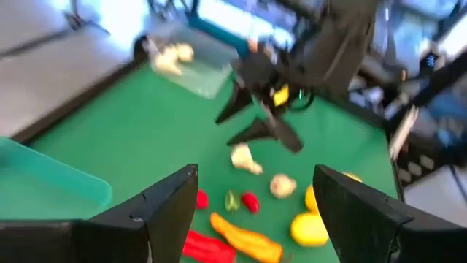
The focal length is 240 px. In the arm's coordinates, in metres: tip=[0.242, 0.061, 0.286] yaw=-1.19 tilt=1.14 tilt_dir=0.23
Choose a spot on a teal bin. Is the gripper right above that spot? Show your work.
Teal bin: pixel (51, 192)
Spot straight below the gripper: below the image
Error right in the image ≈ -0.198 m
Error up in the image ≈ 0.111 m
Image right, in the arm's axes = (cos(yaw), sin(yaw)) = (cos(-1.19), sin(-1.19)) = (0.372, -0.928)
Image up, in the arm's axes = (-sin(yaw), cos(yaw)) = (0.928, 0.372)
Move = error right × image right + error up × image up = -0.198 × (0.372, -0.928) + 0.111 × (0.928, 0.372) = (0.029, 0.225) m
Goal = tip + move = (0.242, 0.061) + (0.029, 0.225) = (0.271, 0.286) m
Length of the move = √(0.029² + 0.225²) = 0.227 m
Lined up (within 0.02 m)? 0.227 ≥ 0.02, so no
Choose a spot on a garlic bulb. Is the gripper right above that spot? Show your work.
Garlic bulb: pixel (244, 163)
Spot straight below the gripper: below the image
Error right in the image ≈ 0.094 m
Error up in the image ≈ 0.223 m
Image right, in the arm's axes = (cos(yaw), sin(yaw)) = (cos(-1.19), sin(-1.19)) = (0.372, -0.928)
Image up, in the arm's axes = (-sin(yaw), cos(yaw)) = (0.928, 0.372)
Move = error right × image right + error up × image up = 0.094 × (0.372, -0.928) + 0.223 × (0.928, 0.372) = (0.242, -0.004) m
Goal = tip + move = (0.242, 0.061) + (0.242, -0.004) = (0.484, 0.057) m
Length of the move = √(0.242² + (-0.004)²) = 0.242 m
Lined up (within 0.02 m)? 0.242 ≥ 0.02, so no
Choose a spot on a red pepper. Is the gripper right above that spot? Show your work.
Red pepper: pixel (250, 201)
Spot straight below the gripper: below the image
Error right in the image ≈ 0.106 m
Error up in the image ≈ 0.145 m
Image right, in the arm's axes = (cos(yaw), sin(yaw)) = (cos(-1.19), sin(-1.19)) = (0.372, -0.928)
Image up, in the arm's axes = (-sin(yaw), cos(yaw)) = (0.928, 0.372)
Move = error right × image right + error up × image up = 0.106 × (0.372, -0.928) + 0.145 × (0.928, 0.372) = (0.174, -0.044) m
Goal = tip + move = (0.242, 0.061) + (0.174, -0.044) = (0.416, 0.017) m
Length of the move = √(0.174² + (-0.044)²) = 0.179 m
Lined up (within 0.02 m)? 0.179 ≥ 0.02, so no
